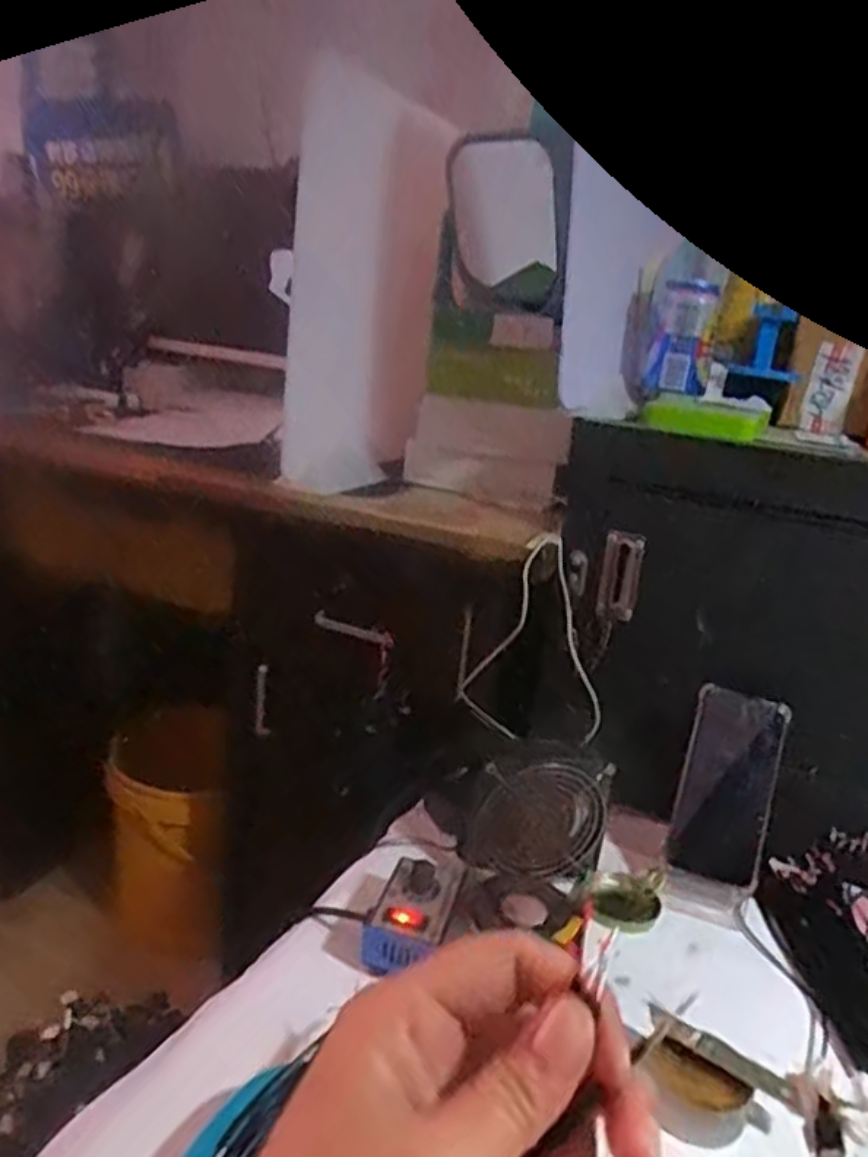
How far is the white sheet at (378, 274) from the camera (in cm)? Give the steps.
Edge pixels: (376, 79), (326, 495)
Actual span across the line of sight ≈ 44.7 cm
Span in the image = sqrt((376 - 326)^2 + (495 - 79)^2) = 419 px
Focal length ≈ 840 px
Distance = focal length * actual span / span in the image = 840 * 44.7 / 419 = 89.6 cm
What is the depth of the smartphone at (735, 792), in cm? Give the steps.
Edge pixels: (750, 696), (707, 897)
Actual span across the line of sight ≈ 18.2 cm
Span in the image = sqrt((750 - 707)^2 + (897 - 696)^2) = 206 px
Distance = focal length * actual span / span in the image = 840 * 18.2 / 206 = 74.2 cm
